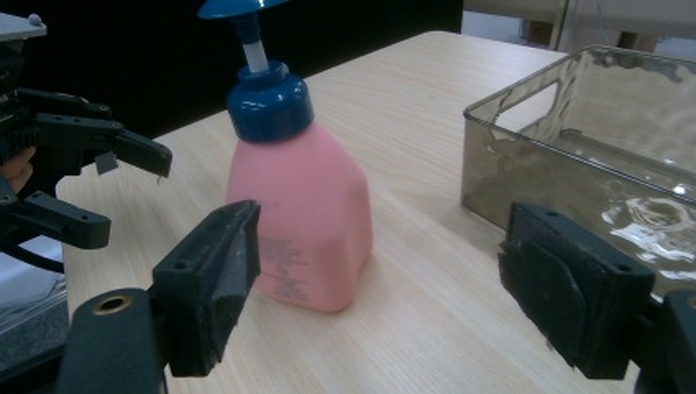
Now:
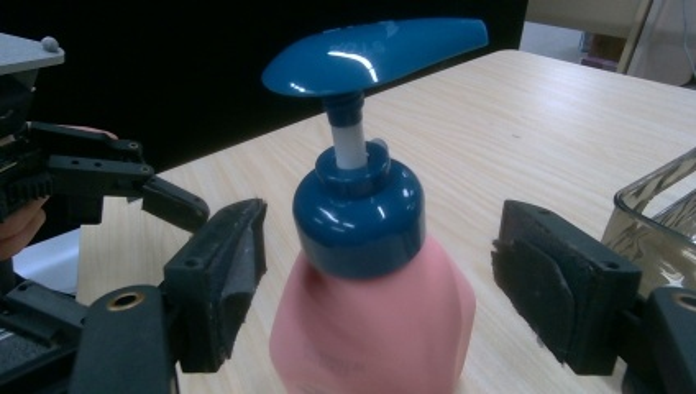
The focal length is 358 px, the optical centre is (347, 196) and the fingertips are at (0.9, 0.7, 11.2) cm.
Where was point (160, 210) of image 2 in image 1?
[129, 157]
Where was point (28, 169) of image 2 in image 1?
[22, 122]
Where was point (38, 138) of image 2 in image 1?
[25, 100]
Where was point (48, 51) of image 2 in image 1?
[33, 25]
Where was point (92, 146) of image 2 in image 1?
[70, 108]
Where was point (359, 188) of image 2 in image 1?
[264, 81]
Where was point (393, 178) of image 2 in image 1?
[288, 79]
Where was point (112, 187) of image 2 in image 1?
[89, 140]
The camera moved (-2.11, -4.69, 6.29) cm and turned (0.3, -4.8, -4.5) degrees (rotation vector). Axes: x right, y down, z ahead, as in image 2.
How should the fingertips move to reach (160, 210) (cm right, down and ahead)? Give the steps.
Match in image 1: (129, 157)
Lens distortion: small
With the camera's turn undone = (129, 157) rotated by (-0.3, 4.8, 4.5) degrees = (172, 146)
Parallax in y = 146 - 210 = -64 px
Pixels from centre = 146 - 196 = -50 px
Depth = (focal length * move down - pixels from centre * move ahead) / parallax = (358 * (-4.69) - (-50) * 6.29) / (-64) = (-1679.02 - (-314.5)) / (-64) = -1364.52 / (-64) = 21.3 cm
Right of the camera = (x - centre x) * depth / focal length = (160 - 347) * 21.3 / 358 = -11.1 cm
Down from the camera = (y - centre y) * depth / focal length = (210 - 196) * 21.3 / 358 = 0.8 cm
From the fingertips = (right, down, depth) - fingertips = (-11.1, 0.8, 21.3) - (0.9, 0.7, 11.2) = (-12.0, 0.1, 10.1) cm
If I closed now, would that point be between the fingertips? no
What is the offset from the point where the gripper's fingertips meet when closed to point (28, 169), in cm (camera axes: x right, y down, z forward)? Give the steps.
Match in image 1: (22, 122)
Lens distortion: small
With the camera's turn undone = (22, 122) rotated by (-0.3, 4.8, 4.5) degrees = (79, 106)
Parallax in y = 106 - 169 = -63 px
Pixels from centre = 106 - 196 = -90 px
Depth = (focal length * move down - pixels from centre * move ahead) / parallax = (358 * (-4.69) - (-90) * 6.29) / (-63) = (-1679.02 - (-566.1)) / (-63) = -1112.92 / (-63) = 17.7 cm
Right of the camera = (x - centre x) * depth / focal length = (28 - 347) * 17.7 / 358 = -15.8 cm
Down from the camera = (y - centre y) * depth / focal length = (169 - 196) * 17.7 / 358 = -1.3 cm
From the fingertips = (right, down, depth) - fingertips = (-15.8, -1.3, 17.7) - (0.9, 0.7, 11.2) = (-16.7, -2.0, 6.5) cm
If I closed now, would that point be between the fingertips? no
